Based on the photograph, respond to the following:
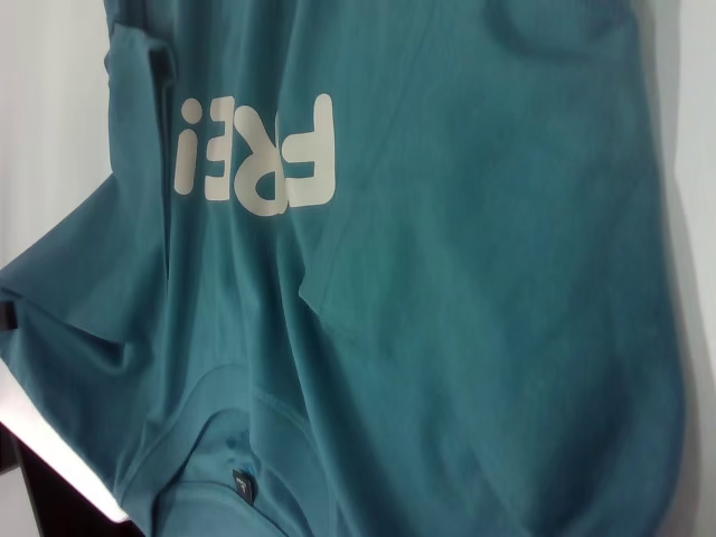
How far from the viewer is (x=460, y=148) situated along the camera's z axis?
0.23 m

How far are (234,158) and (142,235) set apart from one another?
10.3cm

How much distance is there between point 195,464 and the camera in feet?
1.28

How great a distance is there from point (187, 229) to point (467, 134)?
0.659 ft

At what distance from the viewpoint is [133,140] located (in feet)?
1.33

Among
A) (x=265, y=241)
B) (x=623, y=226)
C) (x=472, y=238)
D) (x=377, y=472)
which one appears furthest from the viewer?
(x=265, y=241)

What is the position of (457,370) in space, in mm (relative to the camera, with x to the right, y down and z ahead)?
(32, 35, 235)

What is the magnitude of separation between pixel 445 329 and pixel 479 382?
0.02 metres

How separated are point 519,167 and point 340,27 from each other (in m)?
0.12

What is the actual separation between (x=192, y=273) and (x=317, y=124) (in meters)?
0.13

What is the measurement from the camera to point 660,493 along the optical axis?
18.6 cm

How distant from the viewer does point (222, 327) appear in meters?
0.36

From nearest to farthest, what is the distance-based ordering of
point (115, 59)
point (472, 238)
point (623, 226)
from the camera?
point (623, 226) < point (472, 238) < point (115, 59)

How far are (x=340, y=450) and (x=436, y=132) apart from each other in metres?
0.13

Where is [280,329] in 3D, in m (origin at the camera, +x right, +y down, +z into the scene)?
(-0.039, 0.028, 0.317)

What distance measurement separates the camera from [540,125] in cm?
20.5

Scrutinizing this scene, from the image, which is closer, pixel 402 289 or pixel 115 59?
pixel 402 289

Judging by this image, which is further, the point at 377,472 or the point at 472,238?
the point at 377,472

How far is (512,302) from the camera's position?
21.4 cm

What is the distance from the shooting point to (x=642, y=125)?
7.31 inches

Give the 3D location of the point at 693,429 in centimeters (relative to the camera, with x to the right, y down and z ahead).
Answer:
(8.7, 4.2, 18.2)

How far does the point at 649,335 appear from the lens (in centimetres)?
18.6

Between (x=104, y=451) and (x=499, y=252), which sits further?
(x=104, y=451)
